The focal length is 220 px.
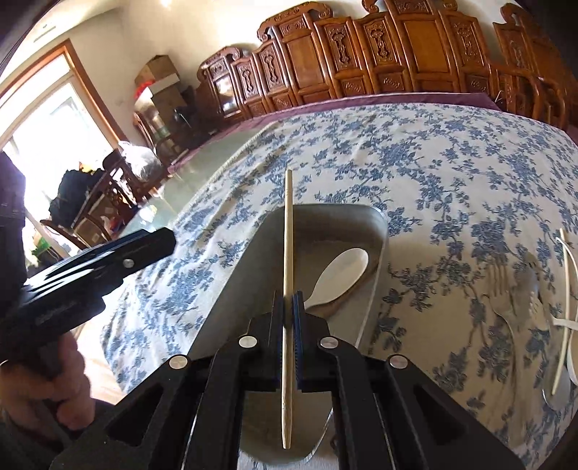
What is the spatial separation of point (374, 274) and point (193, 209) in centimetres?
40.0

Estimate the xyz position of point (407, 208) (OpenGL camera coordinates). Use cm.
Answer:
(14.0, 4.2, -23.2)

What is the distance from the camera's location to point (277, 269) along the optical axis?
0.795 feet

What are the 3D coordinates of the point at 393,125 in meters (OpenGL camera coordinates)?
(0.221, 0.247, -0.378)

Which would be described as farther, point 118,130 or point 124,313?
point 118,130

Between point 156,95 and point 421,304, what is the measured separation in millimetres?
2118

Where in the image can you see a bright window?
(47, 126)

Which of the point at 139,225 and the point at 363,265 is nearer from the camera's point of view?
the point at 363,265

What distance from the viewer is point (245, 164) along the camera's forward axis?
502mm

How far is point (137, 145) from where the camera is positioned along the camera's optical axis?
159.2 cm

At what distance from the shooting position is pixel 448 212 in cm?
20.3

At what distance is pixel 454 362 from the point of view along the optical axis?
0.380ft

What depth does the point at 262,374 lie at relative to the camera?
0.068 metres

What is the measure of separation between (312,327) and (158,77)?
7.429 ft

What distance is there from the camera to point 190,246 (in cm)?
35.6

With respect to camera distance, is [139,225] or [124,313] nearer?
[124,313]

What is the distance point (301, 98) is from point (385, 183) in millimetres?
1210

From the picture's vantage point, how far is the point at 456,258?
0.168 meters
